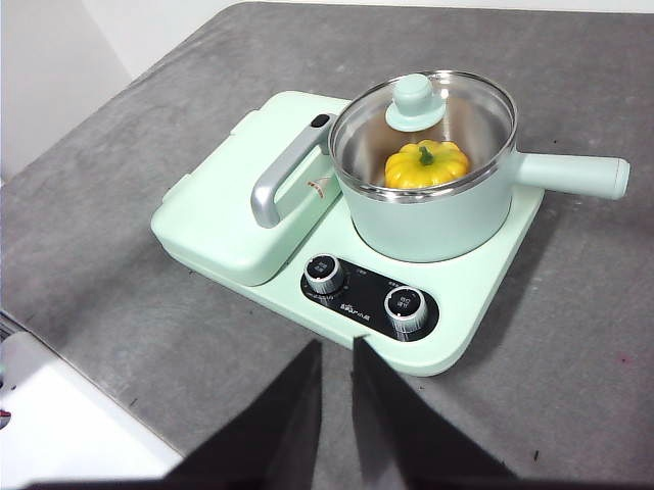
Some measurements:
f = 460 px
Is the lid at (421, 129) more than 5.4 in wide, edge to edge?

No

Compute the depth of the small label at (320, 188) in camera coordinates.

About 18.3 in

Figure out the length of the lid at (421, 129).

About 6.0 in

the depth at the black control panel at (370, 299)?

About 15.7 in

